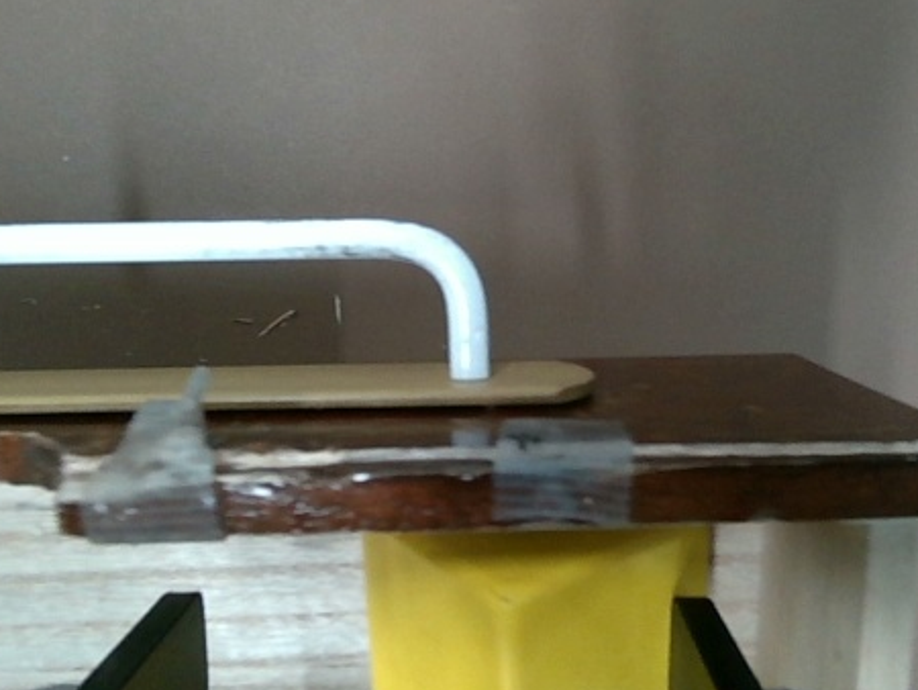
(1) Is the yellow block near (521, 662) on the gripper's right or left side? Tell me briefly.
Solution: Right, that's it.
